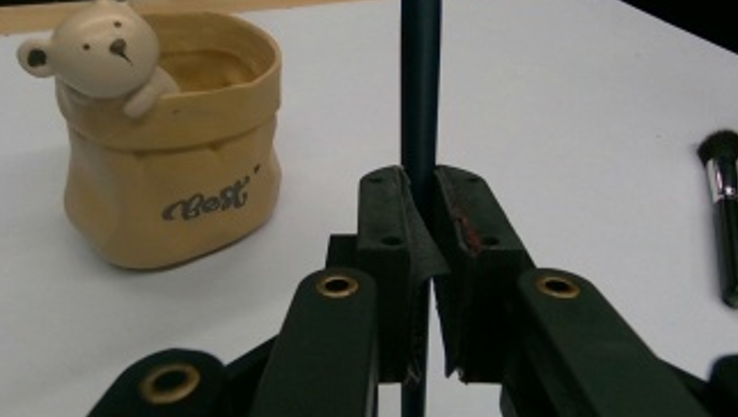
Input: Estimate depth: the point at <399, 179>. Answer in m. Use a full sentence.
Output: By my estimate, the point at <399, 179> is 0.090 m from the camera.
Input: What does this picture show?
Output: A black gripper is around a dark, thin rod, with a tan pot with a bear figure on the left and a black brush on the right.
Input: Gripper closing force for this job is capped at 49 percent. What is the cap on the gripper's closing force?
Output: 49 percent
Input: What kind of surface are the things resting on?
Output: A plain white surface
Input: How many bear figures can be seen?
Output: One
Input: How far from the camera would you say the black makeup brush at <729, 214> is, in m? Use a full sentence.
Output: The estimated depth of the black makeup brush at <729, 214> from the camera is 0.262 m.
